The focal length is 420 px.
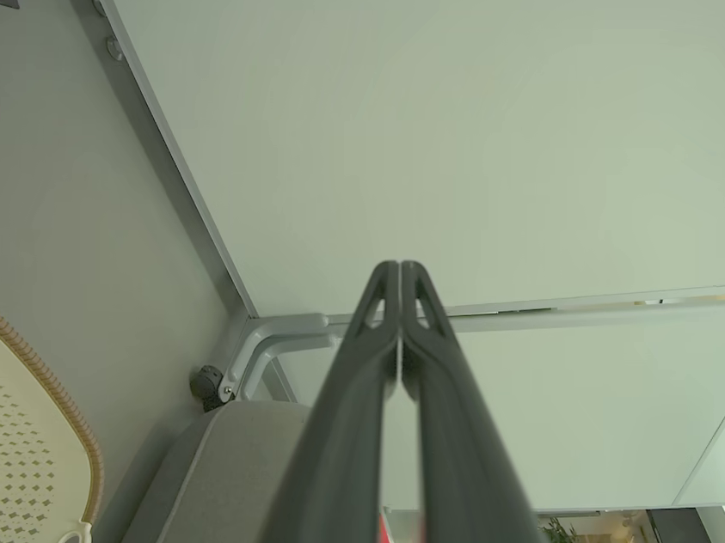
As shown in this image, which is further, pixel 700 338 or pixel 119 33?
pixel 700 338

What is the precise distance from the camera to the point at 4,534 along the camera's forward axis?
417mm

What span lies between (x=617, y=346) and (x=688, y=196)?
0.391 meters

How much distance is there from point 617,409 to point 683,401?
16.2 cm

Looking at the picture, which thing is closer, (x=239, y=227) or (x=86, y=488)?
(x=86, y=488)

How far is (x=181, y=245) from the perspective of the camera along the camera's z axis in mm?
840

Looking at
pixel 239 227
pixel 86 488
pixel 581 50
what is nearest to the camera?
pixel 86 488

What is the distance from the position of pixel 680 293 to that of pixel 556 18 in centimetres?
61.3

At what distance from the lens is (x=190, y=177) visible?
758mm

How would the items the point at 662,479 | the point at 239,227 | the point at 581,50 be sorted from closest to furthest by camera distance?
the point at 581,50 → the point at 239,227 → the point at 662,479

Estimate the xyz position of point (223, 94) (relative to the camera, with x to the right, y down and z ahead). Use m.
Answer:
(-0.217, -0.278, 0.656)

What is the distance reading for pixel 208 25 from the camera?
0.592 meters

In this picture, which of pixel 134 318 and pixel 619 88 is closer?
pixel 619 88

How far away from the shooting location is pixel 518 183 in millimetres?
701

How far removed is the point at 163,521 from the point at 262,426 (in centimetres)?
17.7

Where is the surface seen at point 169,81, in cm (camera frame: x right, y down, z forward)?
(-29.8, -29.6, 65.1)

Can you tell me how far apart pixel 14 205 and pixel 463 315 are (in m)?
0.780

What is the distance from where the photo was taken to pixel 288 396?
116.7 cm

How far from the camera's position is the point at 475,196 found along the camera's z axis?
2.381 feet

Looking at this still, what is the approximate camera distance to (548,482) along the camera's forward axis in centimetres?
133.3

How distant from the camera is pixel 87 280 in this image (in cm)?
62.4

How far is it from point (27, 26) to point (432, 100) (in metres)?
0.558

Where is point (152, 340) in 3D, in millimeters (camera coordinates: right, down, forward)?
(-360, 119, 747)
